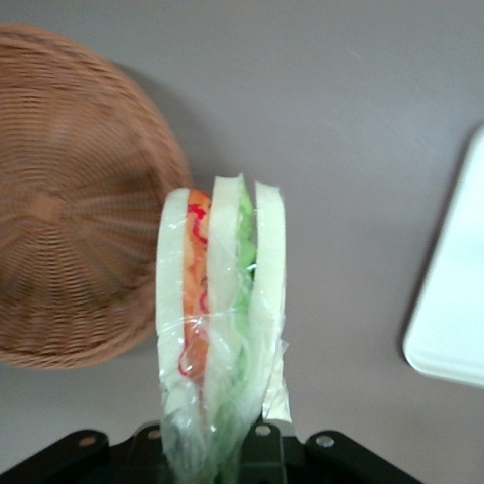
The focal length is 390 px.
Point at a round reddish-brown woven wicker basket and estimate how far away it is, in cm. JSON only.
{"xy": [69, 160], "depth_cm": 35.9}
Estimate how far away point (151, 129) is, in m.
0.317
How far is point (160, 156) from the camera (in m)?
0.332
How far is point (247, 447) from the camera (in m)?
0.105
